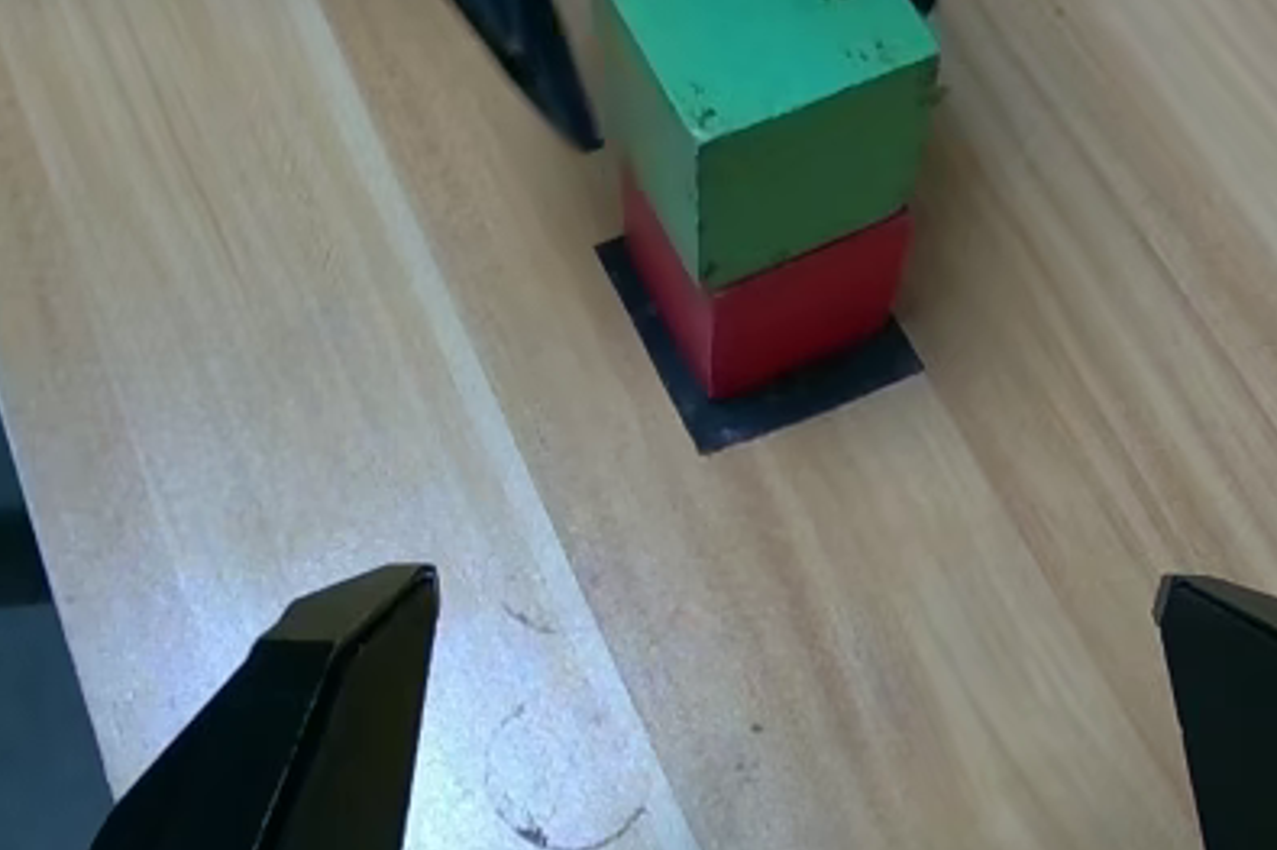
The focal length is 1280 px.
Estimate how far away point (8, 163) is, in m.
0.277
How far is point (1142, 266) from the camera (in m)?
0.268
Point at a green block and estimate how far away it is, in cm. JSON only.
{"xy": [767, 59], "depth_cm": 19.1}
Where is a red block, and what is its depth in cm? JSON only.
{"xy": [767, 324], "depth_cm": 23.8}
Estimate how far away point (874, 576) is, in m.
0.242
